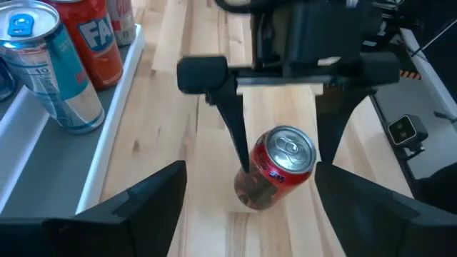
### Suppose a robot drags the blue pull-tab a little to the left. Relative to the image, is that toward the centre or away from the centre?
away from the centre

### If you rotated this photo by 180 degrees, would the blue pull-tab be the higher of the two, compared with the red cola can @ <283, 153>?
no

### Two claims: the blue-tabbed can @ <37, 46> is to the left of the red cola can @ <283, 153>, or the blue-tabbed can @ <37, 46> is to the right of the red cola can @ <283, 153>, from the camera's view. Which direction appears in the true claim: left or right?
left

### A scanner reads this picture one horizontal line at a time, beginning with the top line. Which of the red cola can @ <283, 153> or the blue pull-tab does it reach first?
the blue pull-tab

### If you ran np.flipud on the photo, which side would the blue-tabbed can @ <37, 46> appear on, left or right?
left

